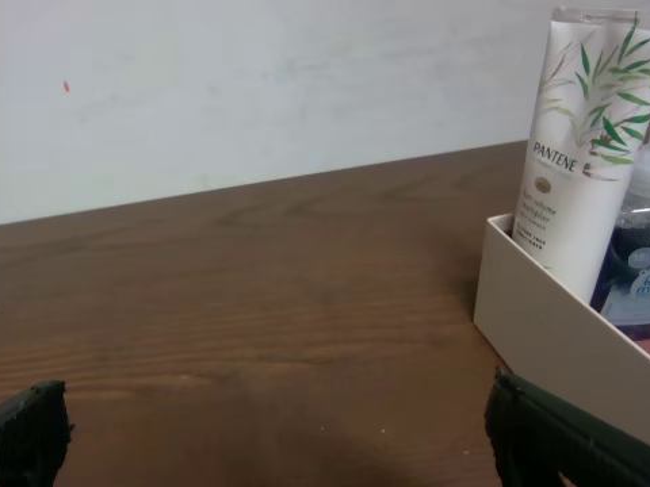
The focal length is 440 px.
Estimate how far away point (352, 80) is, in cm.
55.9
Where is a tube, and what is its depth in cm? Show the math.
Location: (577, 135)
Endpoints: (532, 125), (634, 158)
Apparent size = √((634 − 532)² + (158 − 125)²) = 107 px
True size ≈ 5.2 cm
Depth = focal length × true size ÷ apparent size = 440 × 5.2 ÷ 107 = 21.4 cm
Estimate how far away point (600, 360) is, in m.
0.203
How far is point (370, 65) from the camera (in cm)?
55.2
